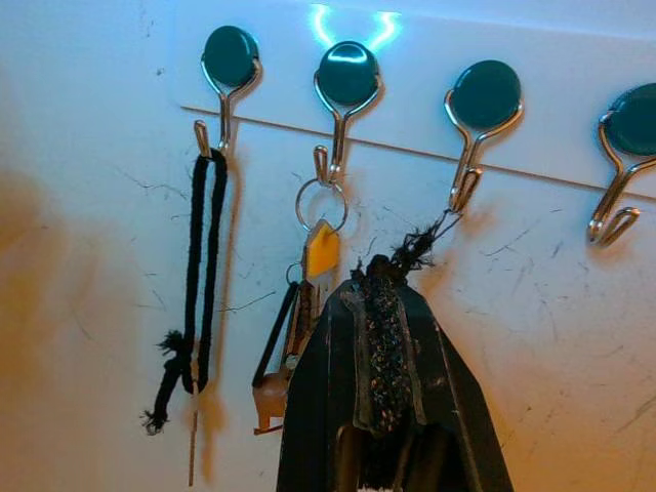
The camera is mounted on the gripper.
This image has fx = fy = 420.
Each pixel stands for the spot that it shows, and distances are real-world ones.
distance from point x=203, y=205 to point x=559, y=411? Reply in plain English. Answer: Measured point to point, point x=203, y=205 and point x=559, y=411 are 14.4cm apart.
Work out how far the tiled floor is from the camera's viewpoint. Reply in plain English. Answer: I can't see the tiled floor here.
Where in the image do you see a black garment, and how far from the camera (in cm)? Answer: I can't find the black garment in this picture.
